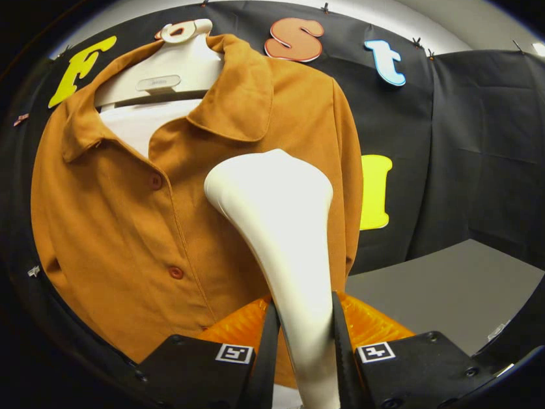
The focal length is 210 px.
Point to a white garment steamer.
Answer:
[282, 221]

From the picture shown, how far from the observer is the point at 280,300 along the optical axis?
0.370 ft

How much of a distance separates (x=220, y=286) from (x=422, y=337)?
186 millimetres

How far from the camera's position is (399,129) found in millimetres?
704

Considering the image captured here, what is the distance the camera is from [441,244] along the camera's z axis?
788 millimetres

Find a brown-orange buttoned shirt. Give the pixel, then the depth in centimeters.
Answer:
(146, 206), 17.3 centimeters

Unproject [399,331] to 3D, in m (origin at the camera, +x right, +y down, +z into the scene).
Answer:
(0.057, 0.072, 0.071)

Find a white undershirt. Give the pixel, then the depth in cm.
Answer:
[138, 122], 16.1 cm

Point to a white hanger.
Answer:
[165, 77]

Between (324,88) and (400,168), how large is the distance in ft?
2.37

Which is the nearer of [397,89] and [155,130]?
[155,130]

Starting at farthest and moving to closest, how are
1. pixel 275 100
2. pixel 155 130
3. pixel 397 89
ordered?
pixel 397 89, pixel 275 100, pixel 155 130

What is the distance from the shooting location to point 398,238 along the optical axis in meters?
0.87

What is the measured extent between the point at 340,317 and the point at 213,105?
198mm

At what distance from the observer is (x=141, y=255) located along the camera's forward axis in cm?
17.9

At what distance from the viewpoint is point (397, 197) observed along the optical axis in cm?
79.6

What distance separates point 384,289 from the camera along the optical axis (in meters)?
0.32

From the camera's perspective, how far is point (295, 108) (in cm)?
19.4

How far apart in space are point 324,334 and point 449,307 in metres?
0.32

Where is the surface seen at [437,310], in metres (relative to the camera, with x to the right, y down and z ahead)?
(0.263, 0.209, 0.229)

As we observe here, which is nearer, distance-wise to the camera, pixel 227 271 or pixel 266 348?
pixel 266 348
